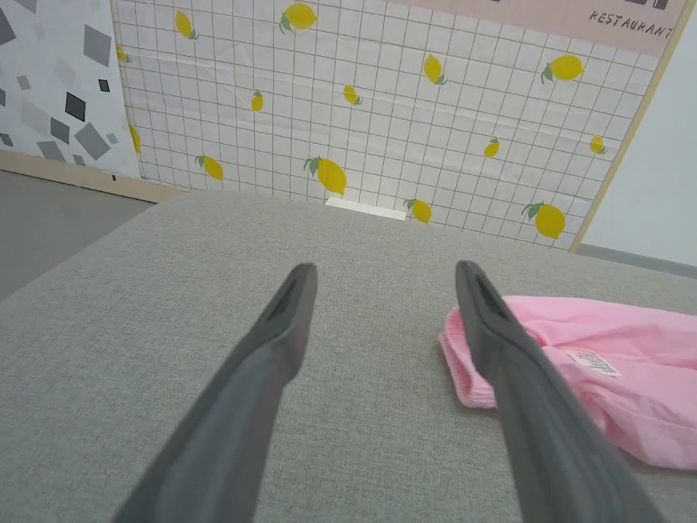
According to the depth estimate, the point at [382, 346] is 9.8 inches from the camera.
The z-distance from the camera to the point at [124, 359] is 9.1 inches.
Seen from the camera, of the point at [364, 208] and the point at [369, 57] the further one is the point at [364, 208].
